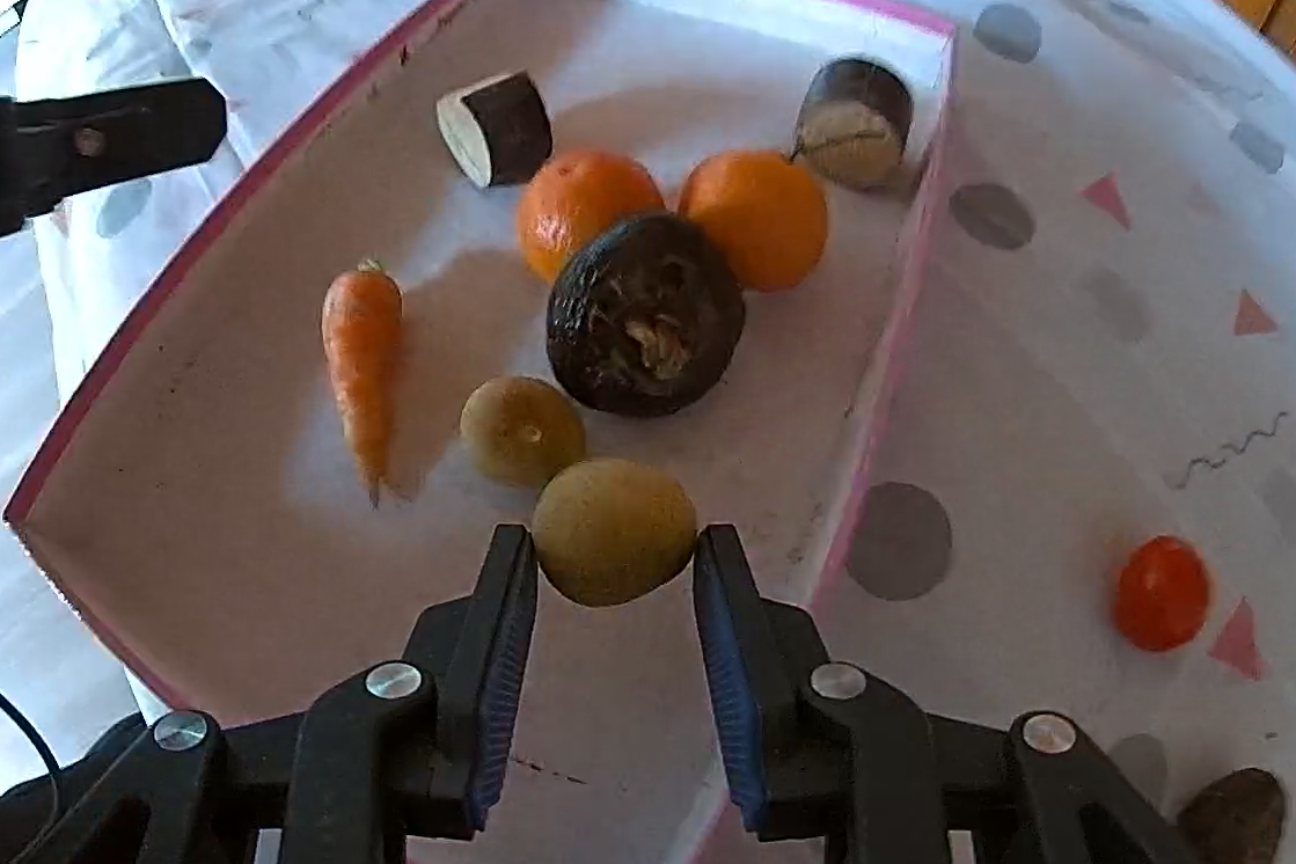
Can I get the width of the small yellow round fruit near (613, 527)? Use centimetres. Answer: 2.6 cm or so.
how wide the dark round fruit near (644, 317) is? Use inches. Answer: About 1.8 in across.
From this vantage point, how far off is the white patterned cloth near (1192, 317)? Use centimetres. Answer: Its depth is about 19.4 cm.
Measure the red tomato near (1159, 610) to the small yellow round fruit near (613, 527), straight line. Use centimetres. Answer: About 14.6 cm.
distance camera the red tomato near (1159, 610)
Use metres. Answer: Looks like 0.132 m.
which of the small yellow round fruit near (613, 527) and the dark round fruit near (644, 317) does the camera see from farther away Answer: It would be the dark round fruit.
